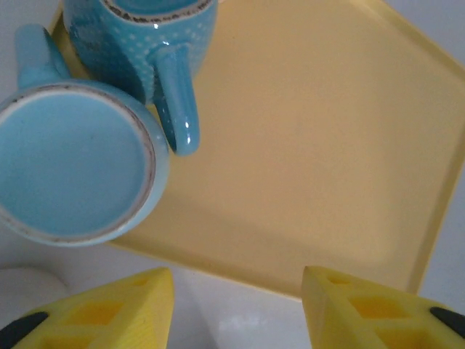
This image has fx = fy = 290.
(1) Swinging the camera to the left, is the yellow tray at pixel (327, 163) lost from view later or earlier than the middle of the current shot?
Solution: earlier
(2) If the gripper is at the image centre, which way, left or right, must it move in the image to get away from the yellow tray at pixel (327, 163)?
Solution: left
(3) Would the mug at pixel (84, 148) mostly fit inside a crop of the image's right half?
Solution: no
